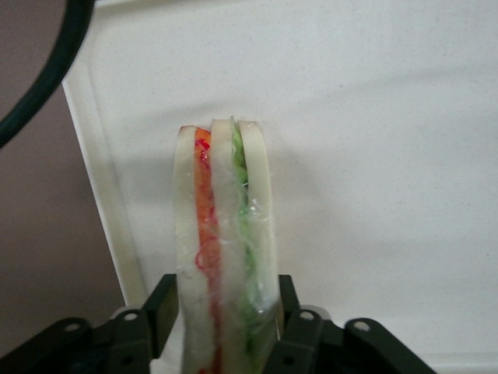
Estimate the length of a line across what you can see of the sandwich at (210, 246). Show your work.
True size ≈ 4.6 cm
Opposite edges: (175, 249), (275, 243)
Size in pixels = √((275 − 175)² + (249 − 243)²) = 100 px
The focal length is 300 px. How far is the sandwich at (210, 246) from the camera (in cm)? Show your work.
Distance from the camera = focal length × true size / size in pixels = 300 × 4.6 / 100 = 13.8 cm
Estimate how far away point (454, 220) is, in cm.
18.4
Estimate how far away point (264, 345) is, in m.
0.133
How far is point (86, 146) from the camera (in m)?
0.192
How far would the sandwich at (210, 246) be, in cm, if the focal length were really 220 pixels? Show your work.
Distance from the camera = focal length × true size / size in pixels = 220 × 4.6 / 100 = 10.1 cm
